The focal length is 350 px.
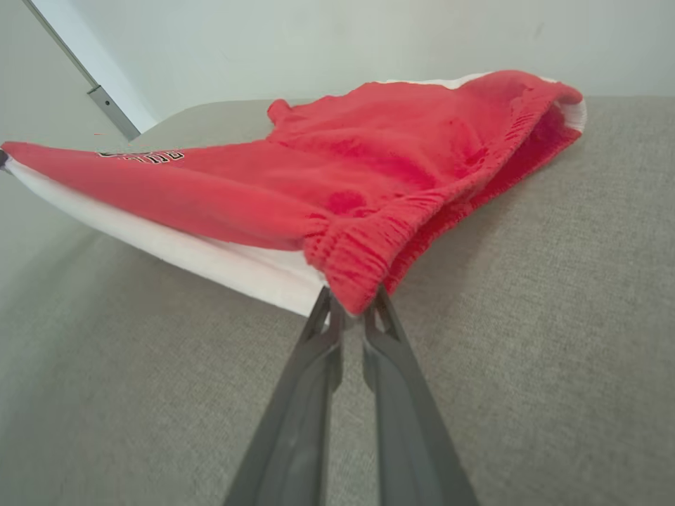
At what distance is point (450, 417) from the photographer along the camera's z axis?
4.78 inches

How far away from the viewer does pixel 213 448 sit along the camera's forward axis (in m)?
0.15

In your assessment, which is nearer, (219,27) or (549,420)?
(549,420)

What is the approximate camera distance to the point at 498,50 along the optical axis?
1.354 feet

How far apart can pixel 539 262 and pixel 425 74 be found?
42.0 cm

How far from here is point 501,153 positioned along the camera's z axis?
0.18 metres

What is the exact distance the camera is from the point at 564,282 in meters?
0.14

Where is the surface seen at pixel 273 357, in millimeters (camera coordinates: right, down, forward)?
(-32, 53, 171)

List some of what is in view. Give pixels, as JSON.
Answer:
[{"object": "elastic waistband", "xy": [351, 273]}]

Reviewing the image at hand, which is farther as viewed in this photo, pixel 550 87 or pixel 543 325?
pixel 550 87

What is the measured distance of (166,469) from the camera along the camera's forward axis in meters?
0.15

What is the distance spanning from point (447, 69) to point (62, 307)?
0.50 meters

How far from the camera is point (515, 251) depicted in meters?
0.16

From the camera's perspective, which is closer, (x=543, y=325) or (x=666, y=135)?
(x=543, y=325)

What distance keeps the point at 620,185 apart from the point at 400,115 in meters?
0.15

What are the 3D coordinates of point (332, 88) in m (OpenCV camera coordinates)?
(-0.007, -0.280, 0.609)

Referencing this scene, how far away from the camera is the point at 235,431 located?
153 millimetres

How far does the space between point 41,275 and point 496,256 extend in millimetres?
411
